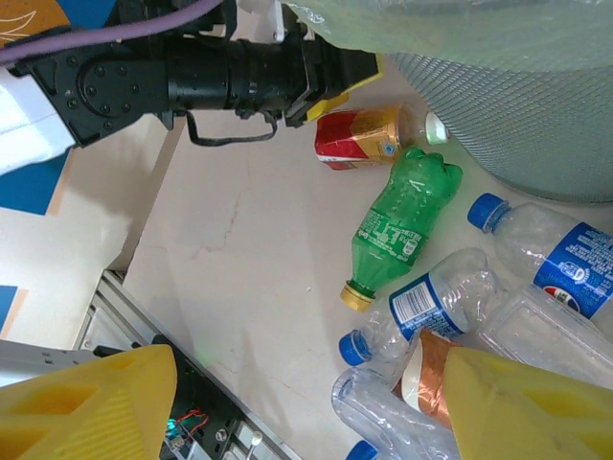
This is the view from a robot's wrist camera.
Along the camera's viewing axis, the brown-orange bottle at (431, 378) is 25.5 centimeters out.
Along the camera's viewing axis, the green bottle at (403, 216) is 32.9 centimeters out.
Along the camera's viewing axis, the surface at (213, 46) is 28.2 centimeters out.
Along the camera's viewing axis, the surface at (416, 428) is 29.8 centimeters out.
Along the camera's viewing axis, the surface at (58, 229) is 61.4 centimeters out.
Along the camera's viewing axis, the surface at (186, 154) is 62.4 centimeters out.
